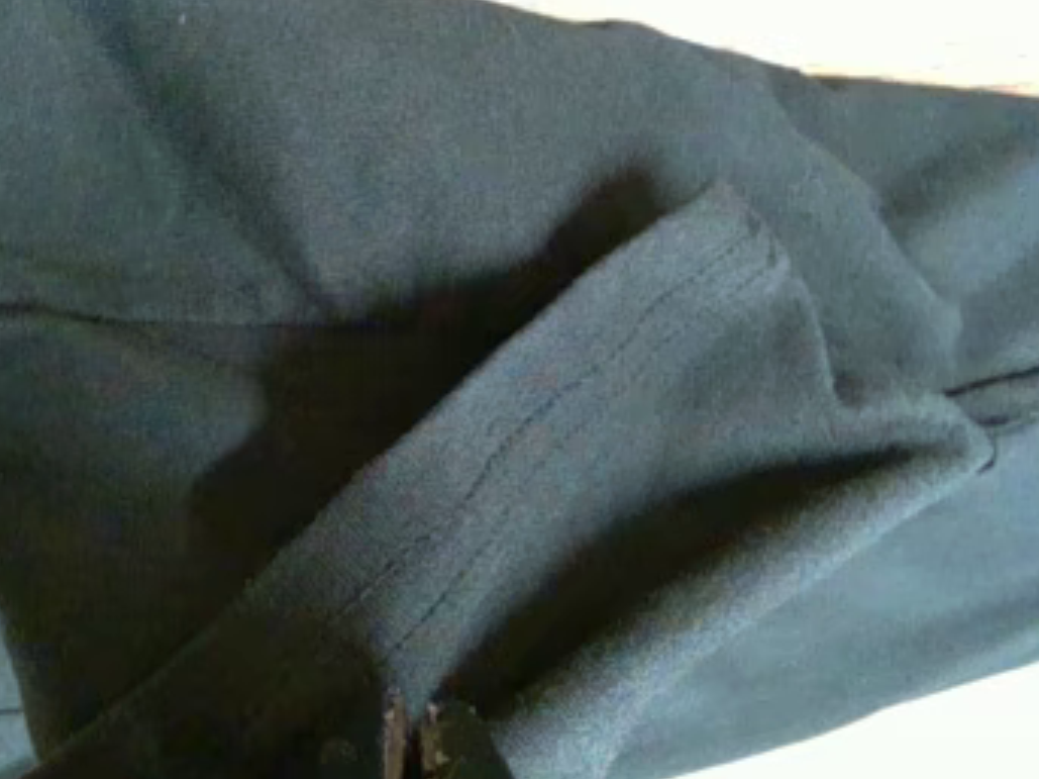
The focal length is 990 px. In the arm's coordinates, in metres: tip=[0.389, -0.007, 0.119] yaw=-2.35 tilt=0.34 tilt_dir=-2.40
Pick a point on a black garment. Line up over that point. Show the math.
Black garment: at (262, 222)
Going straight down, the gripper lands at: (213, 304)
Offset right in the picture ≈ 0.011 m
Offset up in the picture ≈ 0.015 m
Picture right, in the arm's axes = (cos(yaw), sin(yaw)) = (cos(-2.35), sin(-2.35)) = (-0.703, -0.711)
Picture up, in the arm's axes = (-sin(yaw), cos(yaw)) = (0.711, -0.703)
Move = offset right × picture right + offset up × picture up = 0.011 × (-0.703, -0.711) + 0.015 × (0.711, -0.703) = (0.003, -0.018) m
Goal = tip + move = (0.389, -0.007) + (0.003, -0.018) = (0.392, -0.025) m
Distance to move = √(0.003² + (-0.018)²) = 0.018 m
Lined up before the move (within 0.02 m)? 0.018 < 0.02, so yes
